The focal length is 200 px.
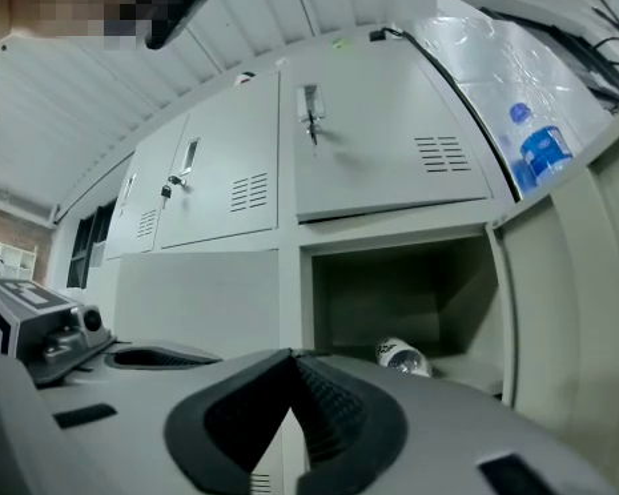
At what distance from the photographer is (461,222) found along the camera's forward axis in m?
0.214

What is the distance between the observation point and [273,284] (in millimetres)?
256

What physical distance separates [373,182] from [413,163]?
2.51 inches

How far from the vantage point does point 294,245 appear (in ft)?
0.865

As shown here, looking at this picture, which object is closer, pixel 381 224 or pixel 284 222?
pixel 381 224

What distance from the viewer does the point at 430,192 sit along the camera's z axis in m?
0.225

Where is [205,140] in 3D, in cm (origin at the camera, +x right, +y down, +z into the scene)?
(-23.3, -24.7, 39.1)

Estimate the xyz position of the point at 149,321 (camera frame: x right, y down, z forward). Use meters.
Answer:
(-0.221, 0.104, 0.221)

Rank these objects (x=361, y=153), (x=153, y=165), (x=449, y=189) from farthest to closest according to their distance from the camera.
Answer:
(x=153, y=165)
(x=361, y=153)
(x=449, y=189)

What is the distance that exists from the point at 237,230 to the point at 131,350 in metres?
0.216

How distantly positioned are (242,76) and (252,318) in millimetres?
638

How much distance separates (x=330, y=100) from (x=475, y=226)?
0.288 m

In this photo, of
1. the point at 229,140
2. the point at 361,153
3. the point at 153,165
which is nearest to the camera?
the point at 361,153

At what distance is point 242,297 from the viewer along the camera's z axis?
0.247m

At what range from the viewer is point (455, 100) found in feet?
0.829

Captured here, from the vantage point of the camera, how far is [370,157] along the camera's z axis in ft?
0.819

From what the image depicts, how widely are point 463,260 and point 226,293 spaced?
44.3cm

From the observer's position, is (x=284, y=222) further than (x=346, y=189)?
Yes

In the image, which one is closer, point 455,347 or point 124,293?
point 124,293

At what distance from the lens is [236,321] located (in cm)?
23.8

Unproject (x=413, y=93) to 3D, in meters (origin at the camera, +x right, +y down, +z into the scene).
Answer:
(0.177, -0.254, 0.271)

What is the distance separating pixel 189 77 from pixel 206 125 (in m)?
1.401

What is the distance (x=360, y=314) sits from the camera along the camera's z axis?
1.980ft
